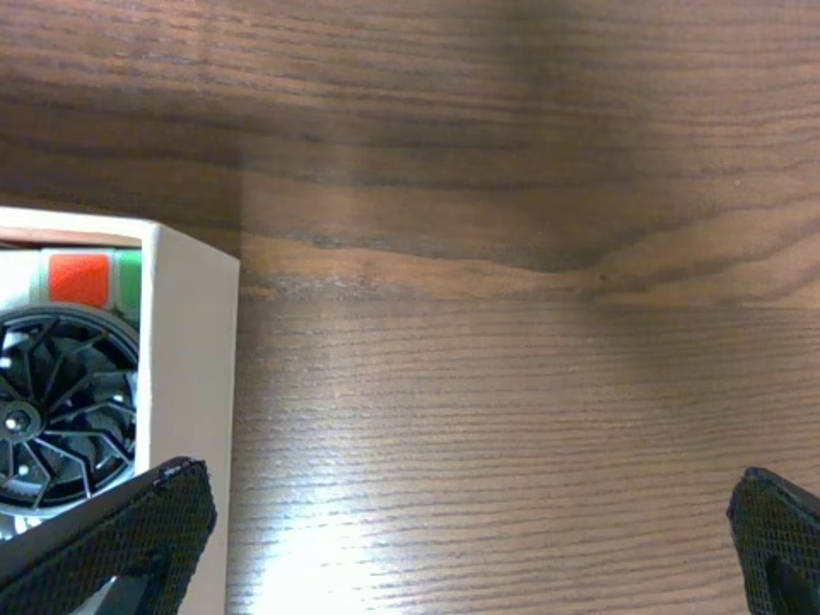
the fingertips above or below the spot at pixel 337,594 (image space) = above
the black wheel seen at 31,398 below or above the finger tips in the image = above
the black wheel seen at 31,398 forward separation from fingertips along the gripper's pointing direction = 3.7 centimetres
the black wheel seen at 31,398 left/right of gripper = left
